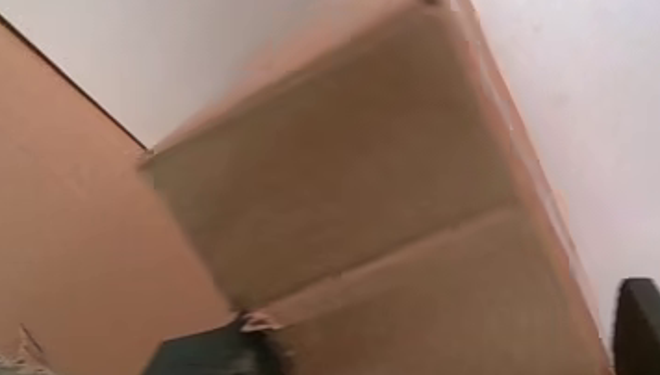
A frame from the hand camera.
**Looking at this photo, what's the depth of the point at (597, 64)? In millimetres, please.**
In this image, the depth of the point at (597, 64) is roughly 358 mm.

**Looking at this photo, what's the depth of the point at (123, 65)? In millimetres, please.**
In this image, the depth of the point at (123, 65) is roughly 377 mm.

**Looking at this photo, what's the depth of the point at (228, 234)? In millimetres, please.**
In this image, the depth of the point at (228, 234) is roughly 139 mm.

